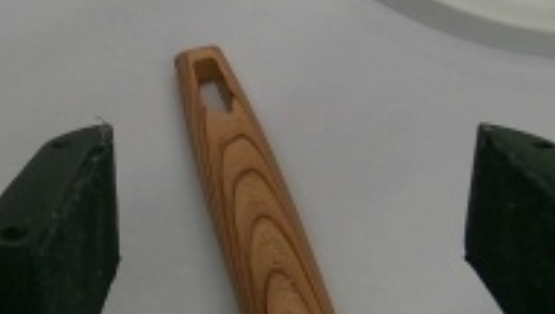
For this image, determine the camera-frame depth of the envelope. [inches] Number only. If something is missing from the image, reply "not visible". not visible
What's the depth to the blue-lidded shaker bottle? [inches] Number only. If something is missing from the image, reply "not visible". not visible
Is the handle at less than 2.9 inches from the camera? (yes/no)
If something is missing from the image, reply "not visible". no
